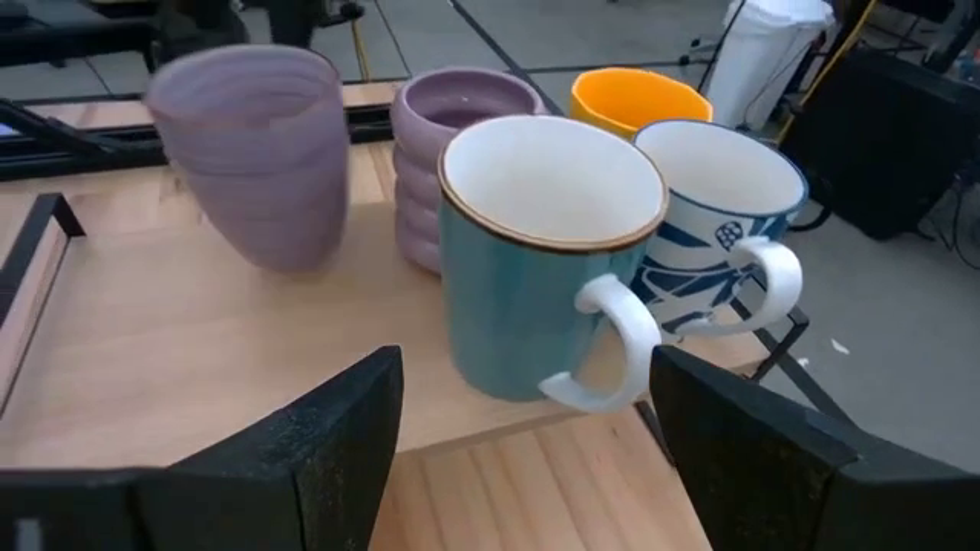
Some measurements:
### How far is the blue mug @ (553, 205) away from the ribbed purple mug @ (242, 100), in inches? No need to be exact.
~7 inches.

### For real, which is bigger: the ribbed purple mug @ (242, 100) or the blue mug @ (553, 205)?
The blue mug.

### Is the ribbed purple mug @ (242, 100)'s width under 2 inches? (yes/no)
No.

### For the blue mug @ (553, 205), is its width over 7 inches? (yes/no)
No.

